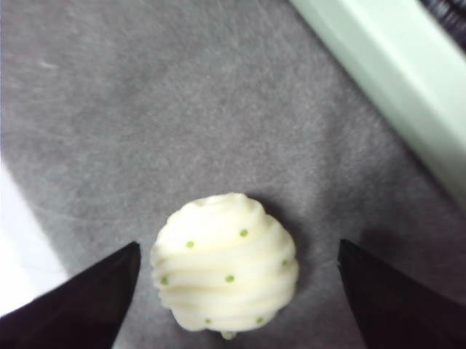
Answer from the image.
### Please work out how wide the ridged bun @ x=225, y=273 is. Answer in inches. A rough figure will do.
2 inches

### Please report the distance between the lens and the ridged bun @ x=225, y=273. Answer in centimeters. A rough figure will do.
11 centimeters

